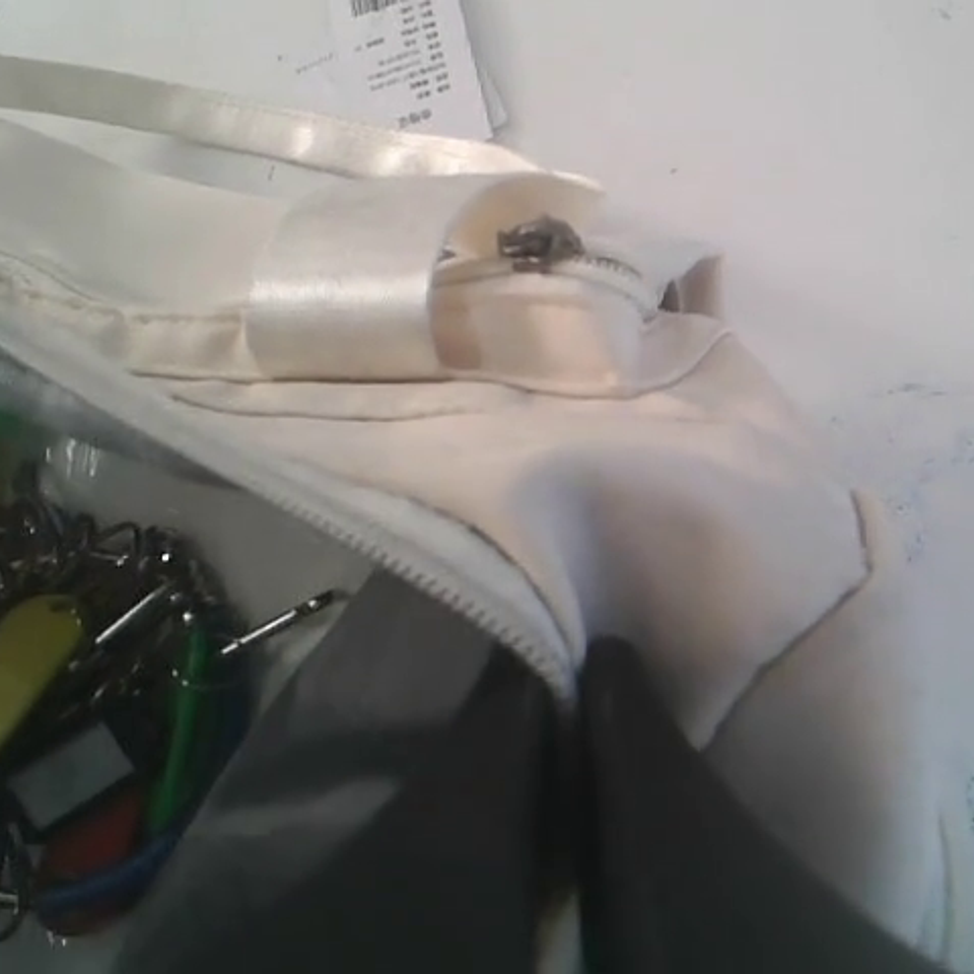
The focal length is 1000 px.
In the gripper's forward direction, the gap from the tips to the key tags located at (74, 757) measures 9.7 centimeters.
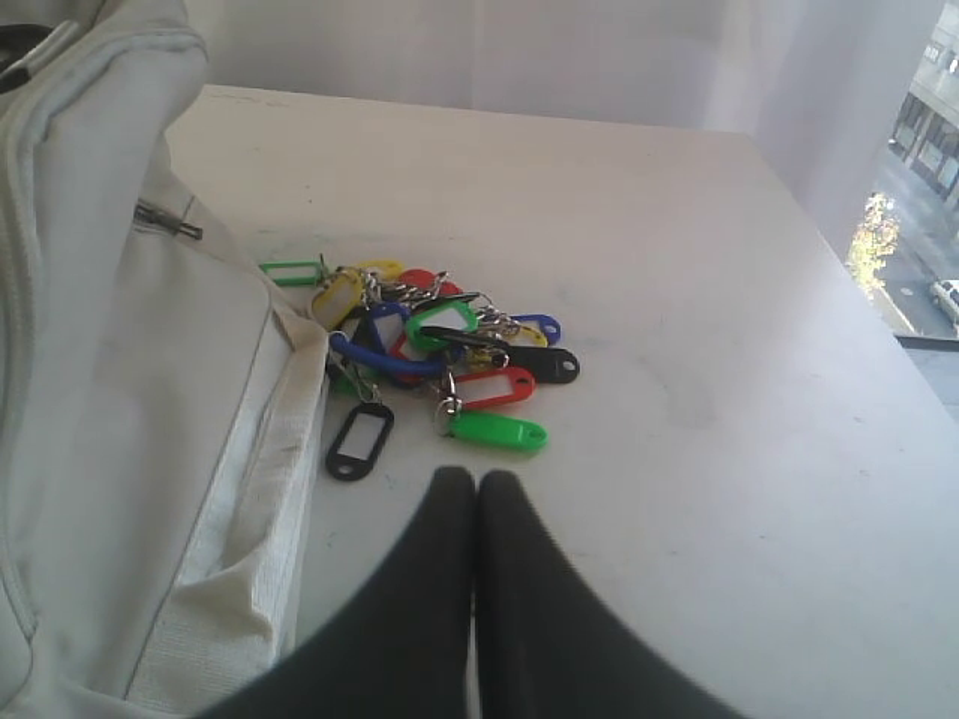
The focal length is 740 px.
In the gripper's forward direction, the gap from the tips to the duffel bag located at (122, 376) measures 14.8 centimeters.
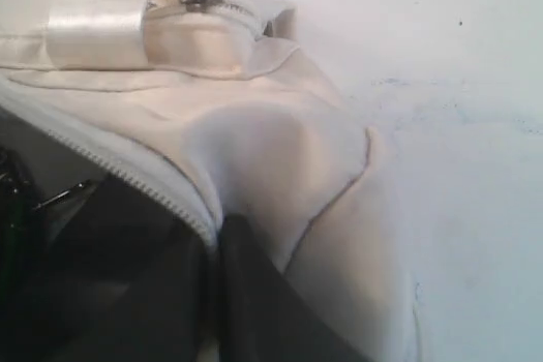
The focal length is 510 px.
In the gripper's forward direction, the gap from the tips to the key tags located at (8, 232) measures 10.1 centimeters.
